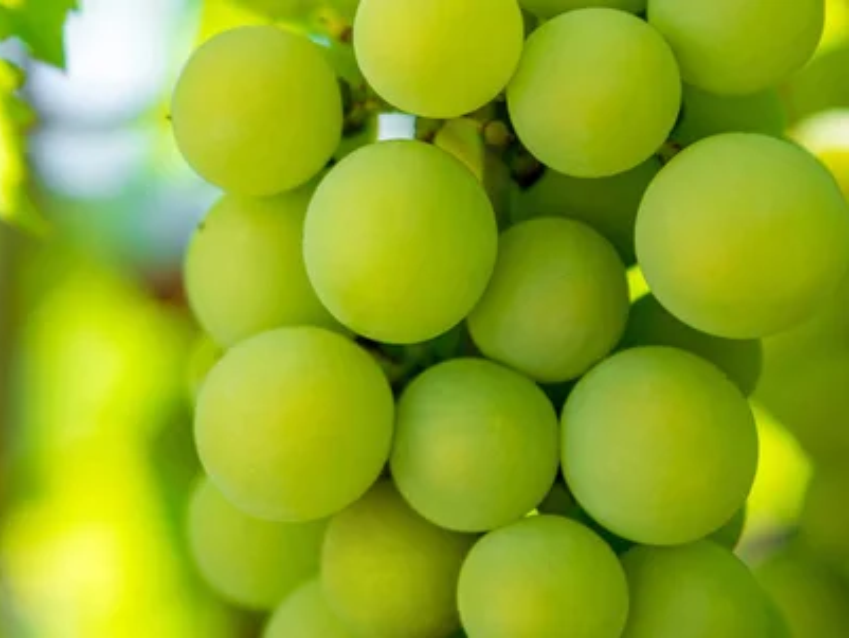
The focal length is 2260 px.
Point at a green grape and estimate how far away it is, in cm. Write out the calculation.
Position in the image: (399, 240)
Endpoints: (399, 140), (399, 342)
Size in pixels = 342 − 140 = 202 px
Real size ≈ 1.8 cm
Distance = focal length × real size ÷ size in pixels = 2260 × 1.8 ÷ 202 = 20.1 cm
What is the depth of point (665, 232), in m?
0.198
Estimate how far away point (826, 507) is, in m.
0.238
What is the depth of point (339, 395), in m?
0.205
